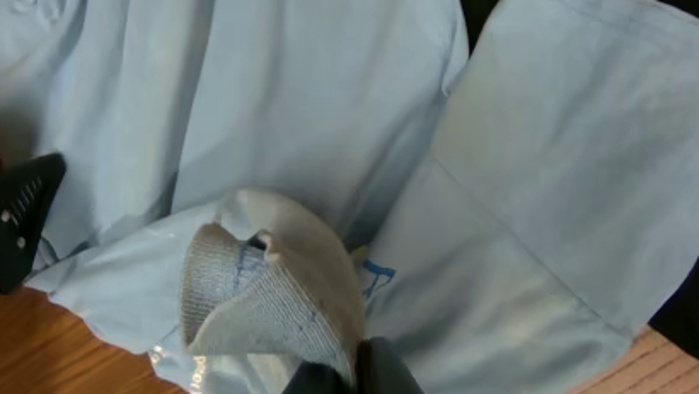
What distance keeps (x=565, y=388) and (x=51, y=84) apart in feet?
1.268

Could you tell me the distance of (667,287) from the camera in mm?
304

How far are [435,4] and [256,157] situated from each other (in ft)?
0.480

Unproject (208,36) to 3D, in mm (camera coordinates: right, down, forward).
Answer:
(-91, -104, 352)

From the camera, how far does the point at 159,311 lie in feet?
1.280

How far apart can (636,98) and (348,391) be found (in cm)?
26.9

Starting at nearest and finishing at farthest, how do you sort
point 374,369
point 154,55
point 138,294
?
point 374,369
point 154,55
point 138,294

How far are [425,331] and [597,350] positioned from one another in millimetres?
98

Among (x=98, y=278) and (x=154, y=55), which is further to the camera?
(x=98, y=278)

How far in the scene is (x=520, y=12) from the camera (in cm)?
29.8

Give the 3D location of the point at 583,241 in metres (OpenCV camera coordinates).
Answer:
(0.132, 0.025, 0.312)

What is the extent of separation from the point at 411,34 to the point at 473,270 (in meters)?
0.144

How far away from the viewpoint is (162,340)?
0.392m

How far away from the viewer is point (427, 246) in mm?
338

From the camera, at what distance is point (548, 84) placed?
302mm

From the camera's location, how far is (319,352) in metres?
0.089

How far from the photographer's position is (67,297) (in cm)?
40.3

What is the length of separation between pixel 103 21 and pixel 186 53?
6.5 cm

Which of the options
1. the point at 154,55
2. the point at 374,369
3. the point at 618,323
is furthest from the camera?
the point at 154,55

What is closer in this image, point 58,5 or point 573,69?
point 573,69

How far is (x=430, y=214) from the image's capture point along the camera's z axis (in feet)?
1.109

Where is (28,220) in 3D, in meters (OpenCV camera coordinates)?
(-0.196, 0.014, 0.337)
